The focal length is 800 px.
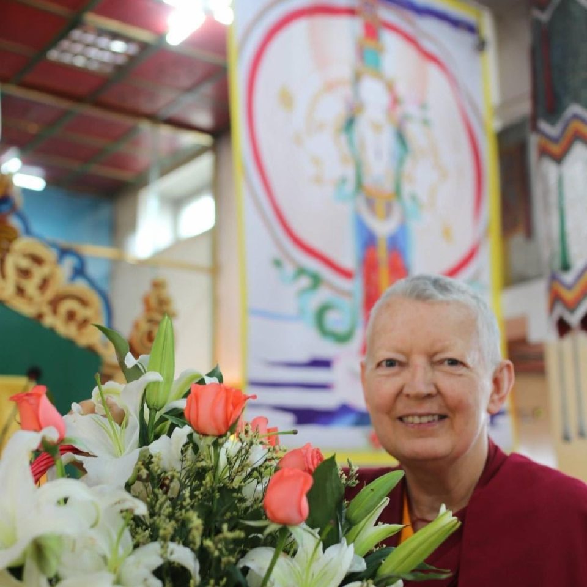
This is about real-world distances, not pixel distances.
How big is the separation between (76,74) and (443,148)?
4154 mm

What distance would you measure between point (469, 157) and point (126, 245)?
4472 mm

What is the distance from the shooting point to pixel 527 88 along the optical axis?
6.99 m

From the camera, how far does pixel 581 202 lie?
12.0ft

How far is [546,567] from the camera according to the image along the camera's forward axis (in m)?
1.30

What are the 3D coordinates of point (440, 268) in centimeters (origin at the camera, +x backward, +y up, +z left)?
(-404, 13, -75)

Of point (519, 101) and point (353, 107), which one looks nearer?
point (353, 107)

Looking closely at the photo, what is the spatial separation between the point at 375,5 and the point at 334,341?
1777 mm

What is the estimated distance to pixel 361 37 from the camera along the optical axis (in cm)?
397

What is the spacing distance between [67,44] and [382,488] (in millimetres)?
6560

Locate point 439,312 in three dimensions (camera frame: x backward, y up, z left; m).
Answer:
(-1.47, -0.03, -0.27)

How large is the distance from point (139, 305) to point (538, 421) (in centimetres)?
555

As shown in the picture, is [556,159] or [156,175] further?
[156,175]

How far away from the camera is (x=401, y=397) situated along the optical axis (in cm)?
147

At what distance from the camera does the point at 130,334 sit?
3.11 metres

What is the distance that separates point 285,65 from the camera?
363 cm

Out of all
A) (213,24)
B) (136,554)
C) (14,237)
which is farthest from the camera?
(213,24)

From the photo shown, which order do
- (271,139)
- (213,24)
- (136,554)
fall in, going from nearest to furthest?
(136,554) → (271,139) → (213,24)

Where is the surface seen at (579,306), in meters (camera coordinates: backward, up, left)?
(-3.56, -0.06, -1.28)

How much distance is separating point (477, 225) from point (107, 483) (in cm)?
368

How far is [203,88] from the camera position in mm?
7430

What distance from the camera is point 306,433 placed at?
3314 mm

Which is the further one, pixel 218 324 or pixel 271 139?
pixel 218 324
